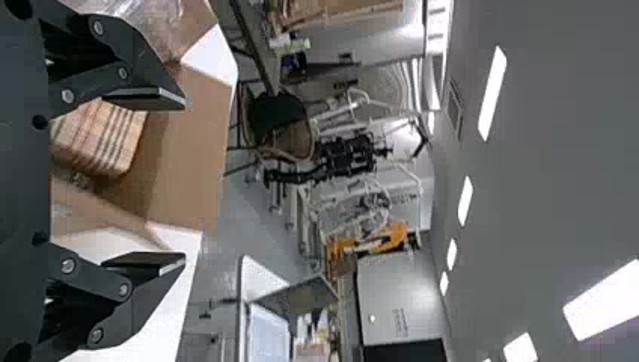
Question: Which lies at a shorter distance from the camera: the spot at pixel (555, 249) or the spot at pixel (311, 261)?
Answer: the spot at pixel (555, 249)

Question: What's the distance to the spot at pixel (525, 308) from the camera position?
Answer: about 3.99 metres

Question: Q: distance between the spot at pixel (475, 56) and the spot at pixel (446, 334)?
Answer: about 7.82 metres

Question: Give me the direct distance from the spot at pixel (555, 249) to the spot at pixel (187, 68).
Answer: about 3.69 metres

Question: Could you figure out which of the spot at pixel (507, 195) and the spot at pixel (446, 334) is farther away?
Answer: the spot at pixel (446, 334)

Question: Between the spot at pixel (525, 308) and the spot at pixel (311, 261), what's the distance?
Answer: about 2.86 metres

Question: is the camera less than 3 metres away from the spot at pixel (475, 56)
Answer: no

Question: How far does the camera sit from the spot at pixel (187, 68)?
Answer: about 0.40 metres

